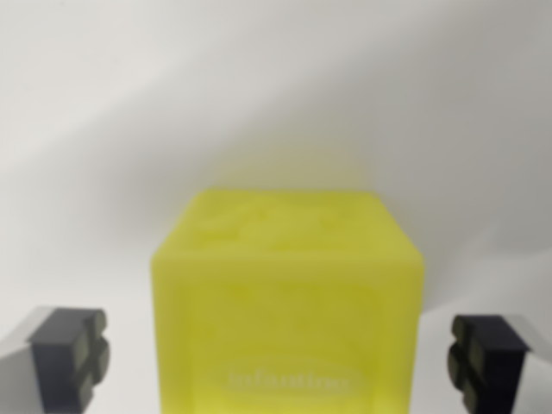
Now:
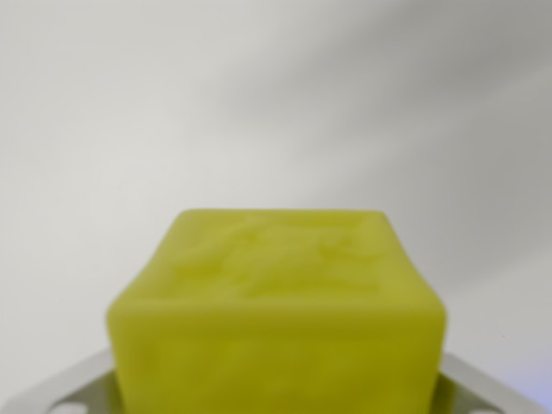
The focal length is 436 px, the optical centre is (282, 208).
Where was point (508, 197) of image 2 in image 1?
out of view
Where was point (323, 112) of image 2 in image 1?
[379, 168]
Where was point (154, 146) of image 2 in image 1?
out of view
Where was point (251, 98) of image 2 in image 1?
[188, 133]
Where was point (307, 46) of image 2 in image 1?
out of view
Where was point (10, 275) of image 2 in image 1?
out of view
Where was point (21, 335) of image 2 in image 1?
out of view
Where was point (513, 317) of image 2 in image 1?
out of view
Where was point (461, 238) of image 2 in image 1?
out of view
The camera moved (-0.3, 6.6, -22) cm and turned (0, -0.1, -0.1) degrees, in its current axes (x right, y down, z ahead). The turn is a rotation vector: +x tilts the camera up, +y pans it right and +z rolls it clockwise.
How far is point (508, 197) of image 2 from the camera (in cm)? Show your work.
In image 1: out of view, so can't triangulate
Estimated depth ≈ 37.4 cm
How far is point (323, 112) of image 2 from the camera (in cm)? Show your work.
In image 1: (379, 168)
Lens distortion: small
Corrected for the turn = (379, 168) rotated by (0, 0.1, 0.1) degrees = (380, 168)
Parallax in x = 380 - 323 = 57 px
Pixels from centre = 380 - 282 = 98 px
Depth = (focal length * move right - pixels from centre * move ahead) / parallax = (436 * (-0.3) - 98 * (-22)) / 57 = (-130.8 - (-2156)) / 57 = 2025.2 / 57 = 35.5 cm
